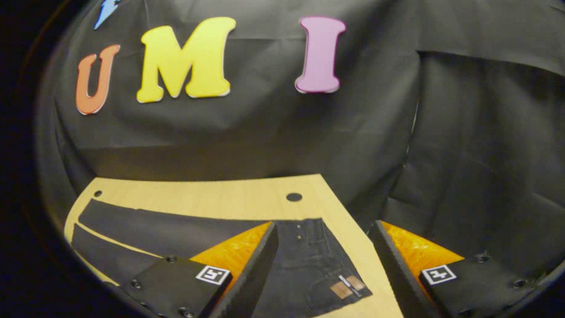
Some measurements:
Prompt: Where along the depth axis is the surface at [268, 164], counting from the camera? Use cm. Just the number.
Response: 78.2

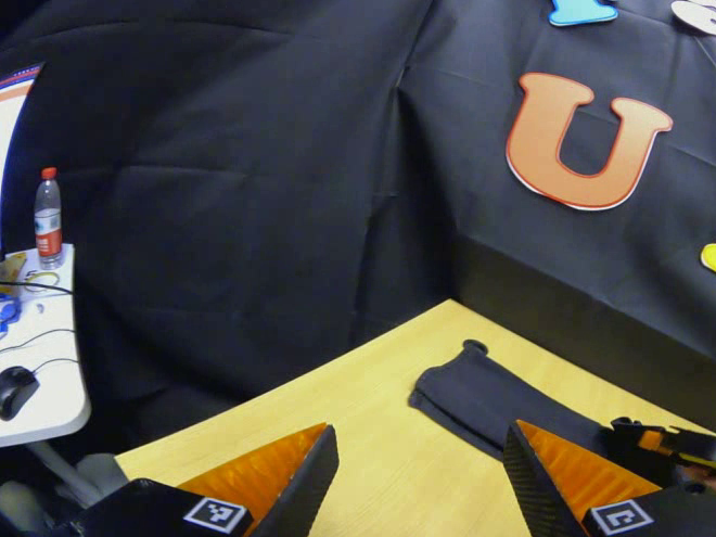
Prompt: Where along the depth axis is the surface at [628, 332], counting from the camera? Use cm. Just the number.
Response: 51.0

